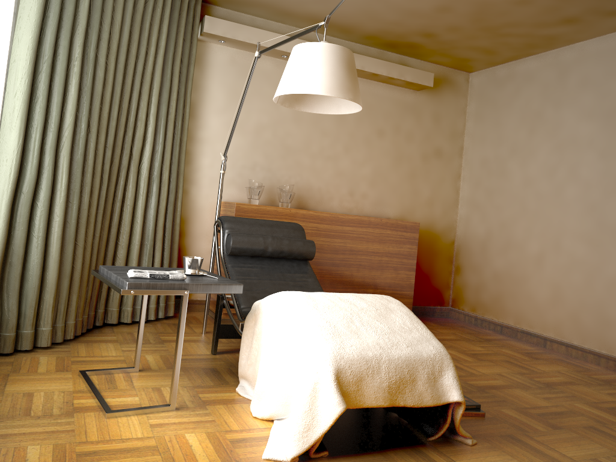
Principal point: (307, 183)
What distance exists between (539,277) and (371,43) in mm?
2484

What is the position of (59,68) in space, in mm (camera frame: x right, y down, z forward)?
(-1317, -610, 2820)

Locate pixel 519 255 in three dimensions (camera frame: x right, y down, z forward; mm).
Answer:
(1828, 624, 4594)

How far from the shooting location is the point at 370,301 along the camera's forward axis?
240 cm

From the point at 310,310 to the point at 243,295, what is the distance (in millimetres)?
832

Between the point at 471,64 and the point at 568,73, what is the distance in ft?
3.24

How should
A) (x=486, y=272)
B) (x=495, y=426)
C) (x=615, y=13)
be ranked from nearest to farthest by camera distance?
(x=495, y=426) → (x=615, y=13) → (x=486, y=272)

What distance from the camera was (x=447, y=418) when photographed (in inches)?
82.9

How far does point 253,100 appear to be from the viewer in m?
4.46

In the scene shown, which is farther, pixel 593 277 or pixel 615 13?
pixel 593 277

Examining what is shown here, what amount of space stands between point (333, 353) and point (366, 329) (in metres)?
0.25

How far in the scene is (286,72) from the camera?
2.58 m

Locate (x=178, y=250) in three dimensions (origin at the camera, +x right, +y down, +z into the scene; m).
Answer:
(-0.96, 0.50, 3.94)

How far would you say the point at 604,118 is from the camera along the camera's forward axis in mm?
4015

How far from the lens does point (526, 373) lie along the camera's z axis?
3.38 m

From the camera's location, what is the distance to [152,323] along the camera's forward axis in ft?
12.1

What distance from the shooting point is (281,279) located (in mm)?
3160

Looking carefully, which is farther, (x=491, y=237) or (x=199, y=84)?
(x=491, y=237)

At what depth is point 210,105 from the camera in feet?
14.1

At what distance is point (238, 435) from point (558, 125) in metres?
3.63

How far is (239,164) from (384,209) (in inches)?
58.1

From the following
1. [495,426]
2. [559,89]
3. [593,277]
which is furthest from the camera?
[559,89]

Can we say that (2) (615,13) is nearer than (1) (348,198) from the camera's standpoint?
Yes
